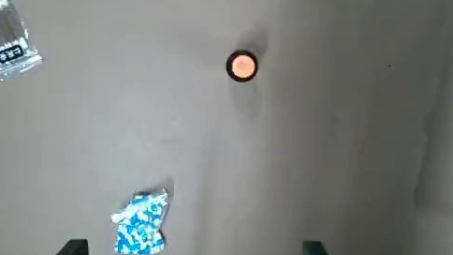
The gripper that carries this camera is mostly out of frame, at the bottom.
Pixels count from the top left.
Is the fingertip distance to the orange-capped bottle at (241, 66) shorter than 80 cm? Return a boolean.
True
